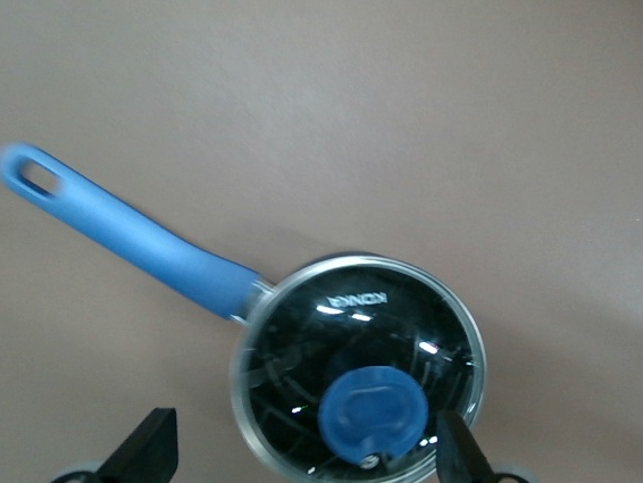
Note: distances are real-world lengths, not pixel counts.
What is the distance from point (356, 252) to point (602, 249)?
8.79 inches

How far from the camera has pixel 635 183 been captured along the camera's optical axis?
14.79 inches

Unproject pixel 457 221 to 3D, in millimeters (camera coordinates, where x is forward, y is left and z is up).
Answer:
(377, -117, 17)

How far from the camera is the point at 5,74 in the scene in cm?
34.7

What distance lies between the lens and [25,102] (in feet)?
1.15

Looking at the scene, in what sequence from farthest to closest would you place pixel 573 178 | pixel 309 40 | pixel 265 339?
pixel 573 178 → pixel 309 40 → pixel 265 339

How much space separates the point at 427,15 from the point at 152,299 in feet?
1.07

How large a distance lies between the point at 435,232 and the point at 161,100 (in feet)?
0.82

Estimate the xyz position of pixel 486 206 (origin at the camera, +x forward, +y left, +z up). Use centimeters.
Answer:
(37.6, -14.3, 3.0)

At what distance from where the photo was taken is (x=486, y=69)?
360 mm

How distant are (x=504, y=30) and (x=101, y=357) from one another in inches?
17.16

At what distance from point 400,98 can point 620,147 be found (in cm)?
19.8

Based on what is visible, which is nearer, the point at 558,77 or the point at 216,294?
the point at 216,294

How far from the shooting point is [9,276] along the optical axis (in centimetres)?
36.9

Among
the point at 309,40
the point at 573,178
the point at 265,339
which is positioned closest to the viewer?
the point at 265,339

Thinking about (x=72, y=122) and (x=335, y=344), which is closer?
(x=335, y=344)

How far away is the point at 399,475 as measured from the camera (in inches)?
12.40

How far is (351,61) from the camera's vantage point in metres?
0.35

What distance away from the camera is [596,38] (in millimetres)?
358

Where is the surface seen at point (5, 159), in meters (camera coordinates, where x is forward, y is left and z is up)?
(0.352, 0.247, 0.064)

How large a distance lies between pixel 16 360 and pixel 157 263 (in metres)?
0.18

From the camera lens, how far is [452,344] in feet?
1.05
